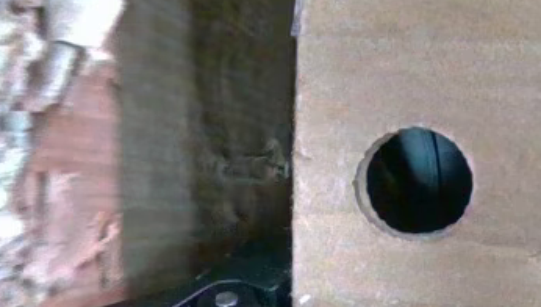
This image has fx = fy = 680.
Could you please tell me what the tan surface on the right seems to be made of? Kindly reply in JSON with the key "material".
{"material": "cardboard"}

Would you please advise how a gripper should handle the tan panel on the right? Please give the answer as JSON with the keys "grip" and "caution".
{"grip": "Hold it gently by an edge with light, even pressure.", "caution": "Avoid squeezing hard, as it could crease or tear."}

the depth at the cardboard box located at column 435, row 46? A rough figure will do. Don't use digits.
Twelve centimetres

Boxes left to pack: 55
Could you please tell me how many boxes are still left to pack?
There are 55 boxes left to pack.

Say the depth of point column 311, row 274. A rough figure will do. Don't use digits.
Thirteen centimetres

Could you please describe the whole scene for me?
This is a close-up view with a light tan panel filling the right side and a dim, brownish area beside it. The far left shows a blurry, uneven patch of pinkish and whitish tones. Part of a black mechanical piece is visible along the bottom edge.

What distance separates point column 307, row 268 from the camera? A rough figure will do. Don't use digits.
Thirteen centimetres

Tell me how far it is between the cardboard box located at column 435, row 46 and point column 307, row 268. A rough figure will do. Don't use digits.
Five centimetres

